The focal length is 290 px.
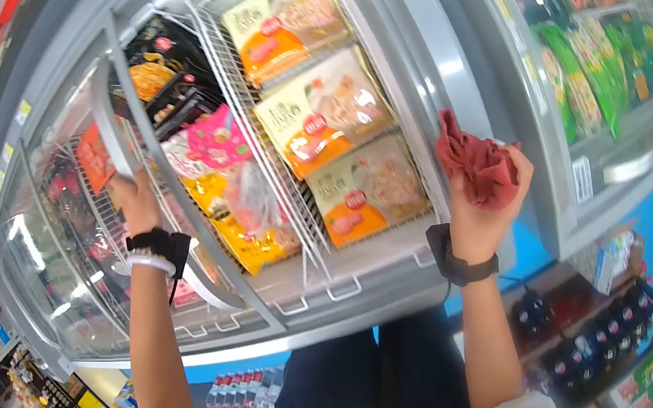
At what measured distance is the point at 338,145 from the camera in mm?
594

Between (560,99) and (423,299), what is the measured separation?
43.9 centimetres

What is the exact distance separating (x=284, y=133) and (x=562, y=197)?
527 mm

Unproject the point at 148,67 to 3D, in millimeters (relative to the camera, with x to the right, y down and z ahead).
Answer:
(-378, -279, 475)

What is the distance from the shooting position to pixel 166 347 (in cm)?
27.9

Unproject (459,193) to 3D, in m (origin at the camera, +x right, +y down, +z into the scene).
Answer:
(0.139, -0.011, 0.282)

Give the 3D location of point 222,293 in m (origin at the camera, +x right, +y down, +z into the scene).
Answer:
(-0.181, 0.156, 0.467)

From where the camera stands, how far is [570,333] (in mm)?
829

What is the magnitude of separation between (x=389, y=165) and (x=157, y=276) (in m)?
0.510

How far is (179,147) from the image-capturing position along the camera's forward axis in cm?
57.3

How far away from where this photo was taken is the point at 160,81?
0.528 metres

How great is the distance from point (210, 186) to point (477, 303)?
2.097 feet

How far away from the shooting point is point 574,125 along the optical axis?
415 mm

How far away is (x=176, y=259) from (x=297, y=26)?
1.624 ft

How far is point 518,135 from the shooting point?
0.354 m

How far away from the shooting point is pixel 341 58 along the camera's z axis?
1.738 ft

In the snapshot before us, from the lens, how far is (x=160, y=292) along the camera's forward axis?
12.24 inches

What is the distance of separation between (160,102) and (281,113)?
0.284 m
